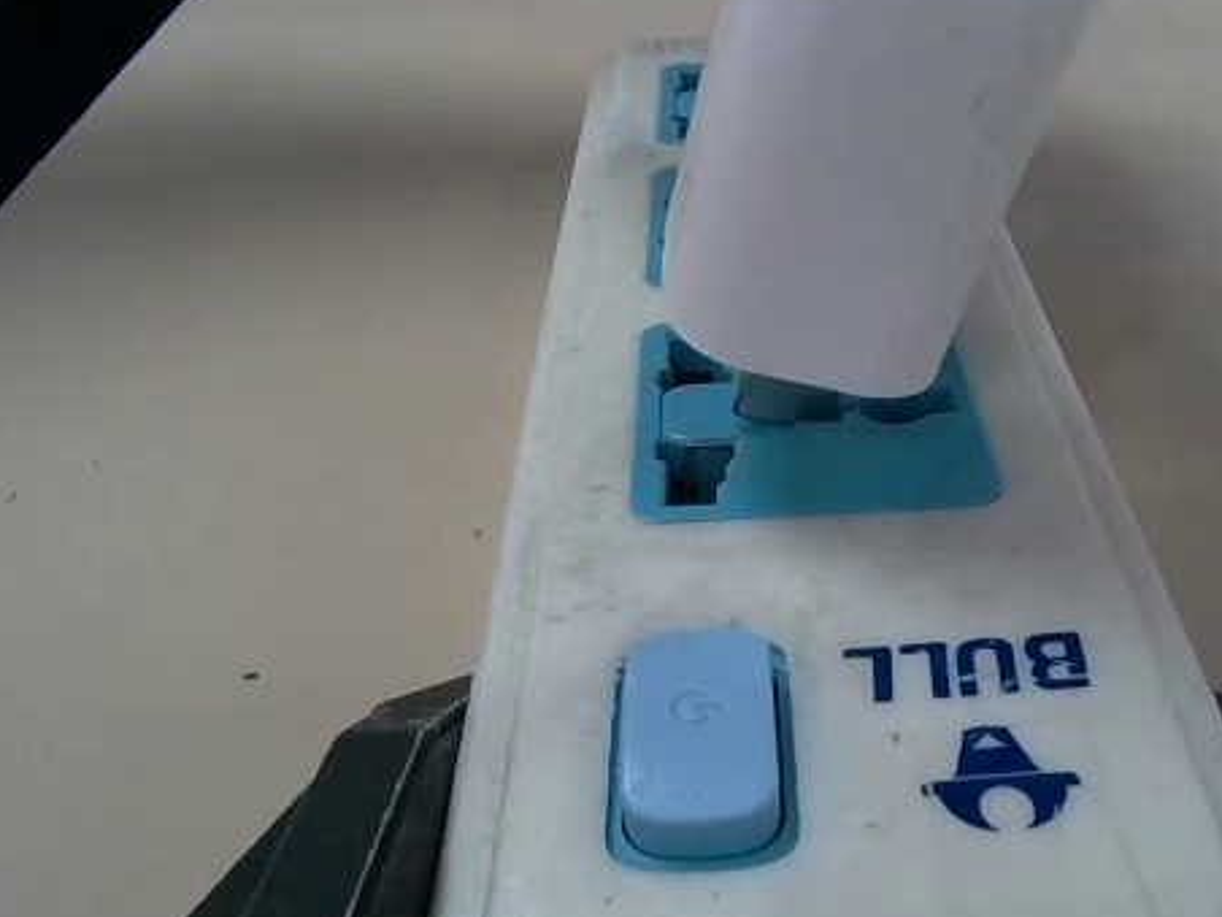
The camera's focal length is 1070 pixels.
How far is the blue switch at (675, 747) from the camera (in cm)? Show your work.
Actual size ≈ 1.2 cm
Endpoints: (612, 747), (790, 747)
Size in pixels = 790 - 612 = 178 px
Depth = focal length × actual size / size in pixels = 1070 × 1.2 / 178 = 7.2 cm
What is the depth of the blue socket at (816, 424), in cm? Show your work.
Actual size ≈ 3.1 cm
Endpoints: (633, 424), (982, 424)
Size in pixels = 982 - 633 = 349 px
Depth = focal length × actual size / size in pixels = 1070 × 3.1 / 349 = 9.5 cm
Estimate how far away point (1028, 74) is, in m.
0.069
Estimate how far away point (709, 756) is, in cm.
6.9
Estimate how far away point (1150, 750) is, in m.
0.071
